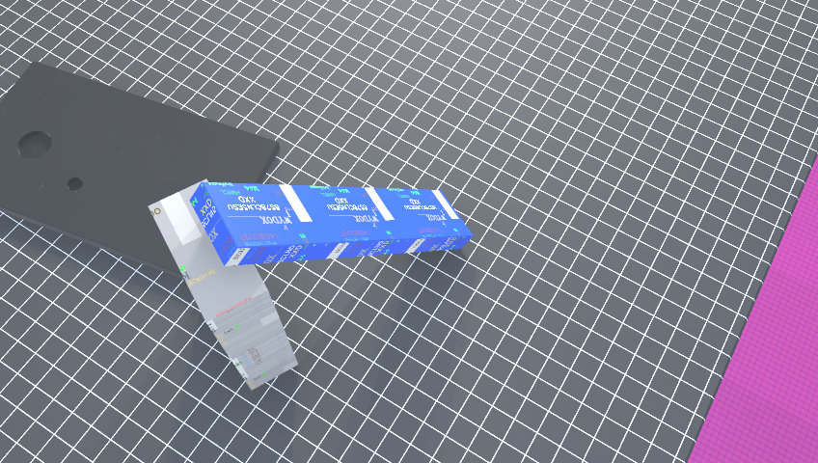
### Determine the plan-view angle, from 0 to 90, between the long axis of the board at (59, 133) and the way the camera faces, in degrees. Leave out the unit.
70

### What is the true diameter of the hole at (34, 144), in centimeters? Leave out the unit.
2.4

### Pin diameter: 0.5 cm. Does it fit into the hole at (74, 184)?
yes

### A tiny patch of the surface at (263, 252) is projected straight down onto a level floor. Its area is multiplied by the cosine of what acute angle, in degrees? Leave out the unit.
90

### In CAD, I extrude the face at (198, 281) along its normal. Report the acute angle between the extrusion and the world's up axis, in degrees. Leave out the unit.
0

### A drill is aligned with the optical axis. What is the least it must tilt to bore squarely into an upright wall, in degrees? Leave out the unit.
62

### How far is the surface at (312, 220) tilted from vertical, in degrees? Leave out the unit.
48

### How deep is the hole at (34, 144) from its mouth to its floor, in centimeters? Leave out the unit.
0.5

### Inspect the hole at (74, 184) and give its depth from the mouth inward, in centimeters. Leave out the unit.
0.4

